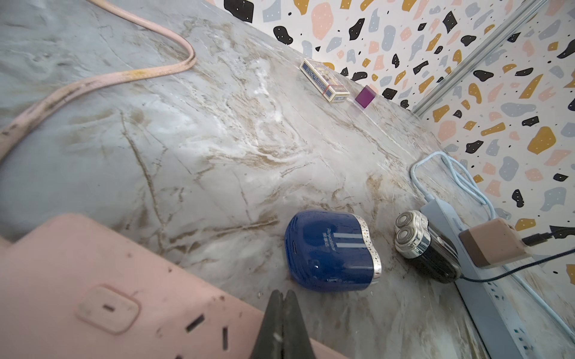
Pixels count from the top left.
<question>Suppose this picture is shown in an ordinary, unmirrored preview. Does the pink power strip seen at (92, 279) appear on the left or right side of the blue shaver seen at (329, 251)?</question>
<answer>left</answer>
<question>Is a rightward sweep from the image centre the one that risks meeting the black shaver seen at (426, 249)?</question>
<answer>yes</answer>
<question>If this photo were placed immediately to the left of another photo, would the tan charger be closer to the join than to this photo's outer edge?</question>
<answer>yes</answer>
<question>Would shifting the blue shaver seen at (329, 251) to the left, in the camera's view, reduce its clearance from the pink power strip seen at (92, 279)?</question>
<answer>yes</answer>
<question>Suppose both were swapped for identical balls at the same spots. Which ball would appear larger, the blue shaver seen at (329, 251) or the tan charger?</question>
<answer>the blue shaver</answer>
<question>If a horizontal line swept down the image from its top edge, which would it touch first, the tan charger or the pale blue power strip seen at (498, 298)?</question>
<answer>the tan charger</answer>
